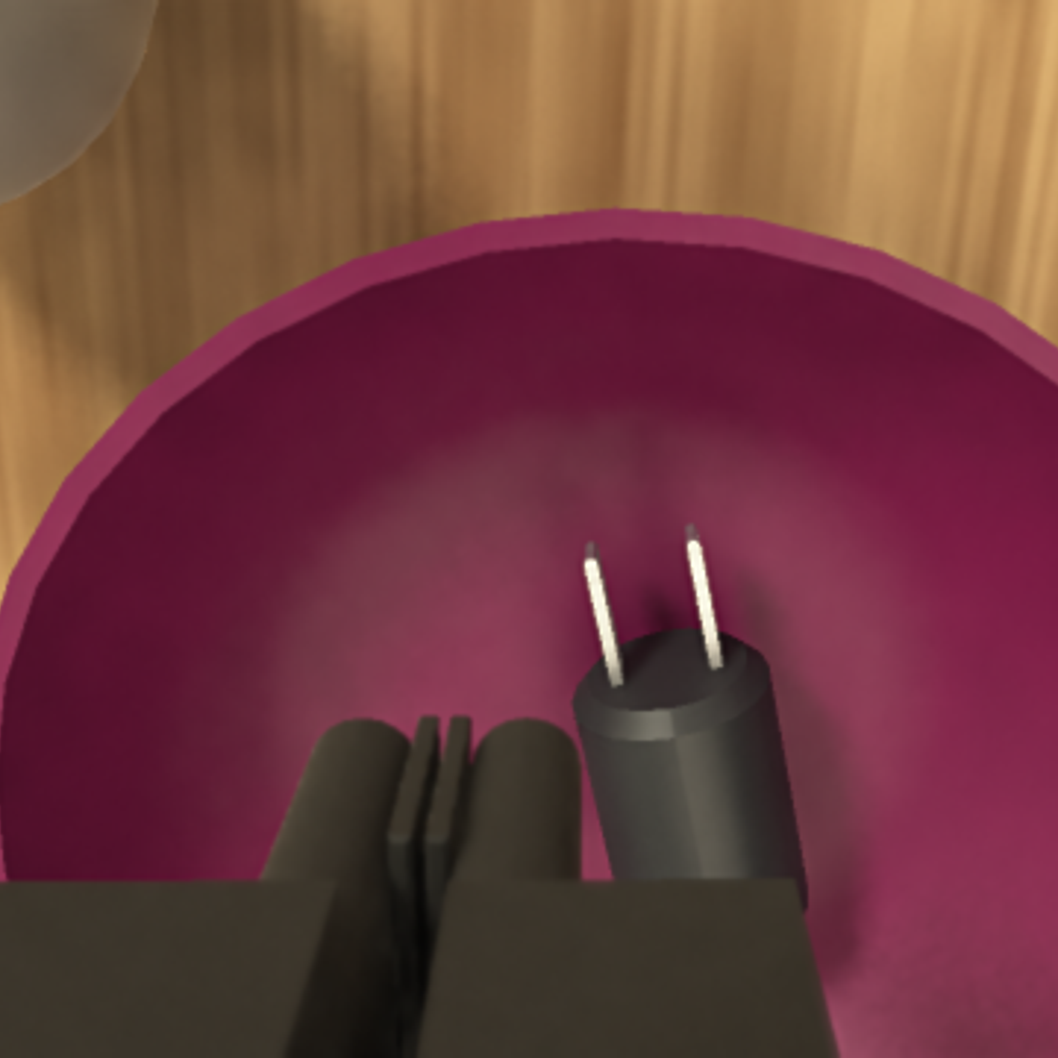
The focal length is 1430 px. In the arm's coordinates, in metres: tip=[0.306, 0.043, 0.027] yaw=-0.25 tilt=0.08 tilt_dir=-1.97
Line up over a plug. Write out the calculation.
Plug: pixel (686, 750)
Where the gripper would land: (519, 448)
Offset right in the image ≈ 0.021 m
Offset up in the image ≈ -0.030 m
Image right, in the arm's axes = (cos(yaw), sin(yaw)) = (cos(-0.25), sin(-0.25)) = (0.969, -0.247)
Image up, in the arm's axes = (-sin(yaw), cos(yaw)) = (0.247, 0.969)
Move = offset right × image right + offset up × image up = 0.021 × (0.969, -0.247) + (-0.030) × (0.247, 0.969) = (0.013, -0.034) m
New position = tip + move = (0.306, 0.043) + (0.013, -0.034) = (0.319, 0.009) m
Distance to move = √(0.013² + (-0.034)²) = 0.036 m
Lined up to begin with (within 0.02 m)? 0.036 ≥ 0.02, so no
